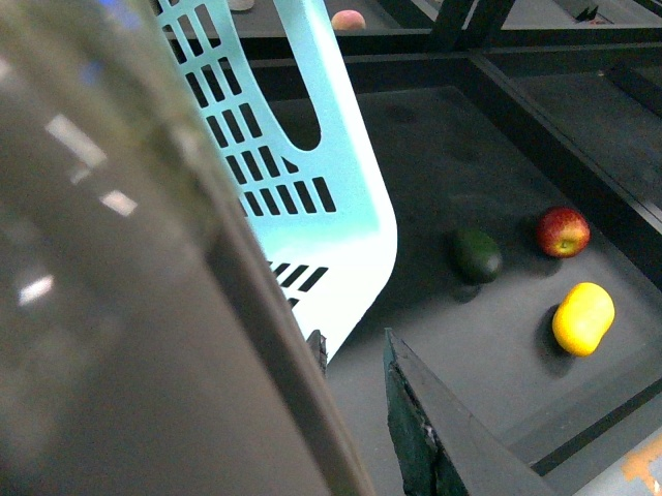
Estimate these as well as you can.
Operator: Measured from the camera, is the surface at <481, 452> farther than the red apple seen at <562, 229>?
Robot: no
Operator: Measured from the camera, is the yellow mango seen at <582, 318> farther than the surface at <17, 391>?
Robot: yes
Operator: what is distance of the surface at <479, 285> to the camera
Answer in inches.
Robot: Maybe 22.9 inches.
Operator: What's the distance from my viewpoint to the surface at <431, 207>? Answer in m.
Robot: Somewhere near 0.661 metres.
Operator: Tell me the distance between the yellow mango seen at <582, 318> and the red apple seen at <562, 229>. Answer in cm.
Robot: Approximately 14.7 centimetres.
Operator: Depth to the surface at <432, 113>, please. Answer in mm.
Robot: Depth: 839 millimetres.
